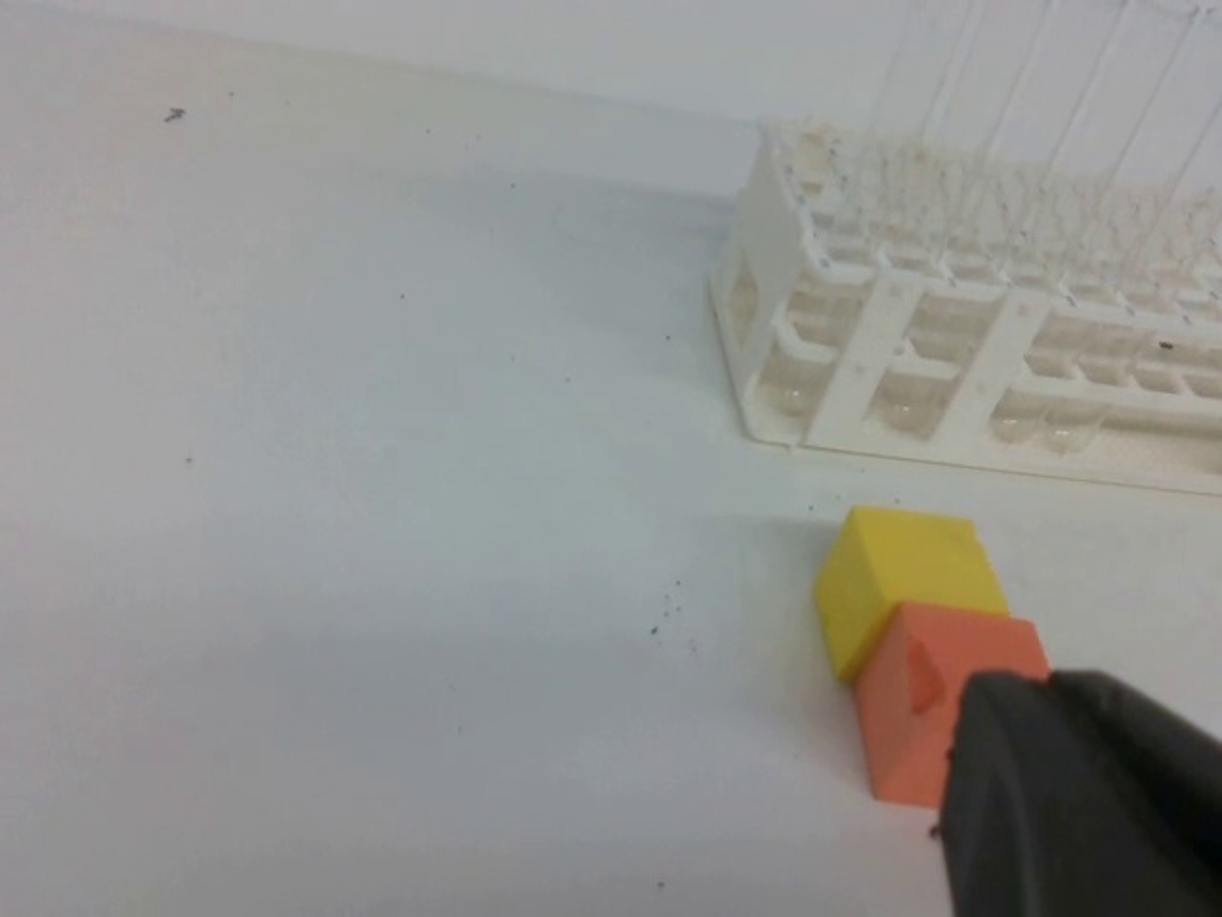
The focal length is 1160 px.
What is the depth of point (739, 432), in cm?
41.6
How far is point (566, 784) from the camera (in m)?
0.281
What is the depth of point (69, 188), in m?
0.455
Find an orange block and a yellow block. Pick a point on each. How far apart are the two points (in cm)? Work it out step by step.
Orange block: at (909, 682), depth ≈ 28.8 cm
Yellow block: at (892, 554), depth ≈ 31.6 cm
Gap across the image ≈ 3.0 cm
Depth gap = 31.6 - 28.8 = 2.8 cm
Straight-line distance = sqrt(gap across the image^2 + depth gap^2) = sqrt(3.0^2 + 2.8^2) = 4.1 cm
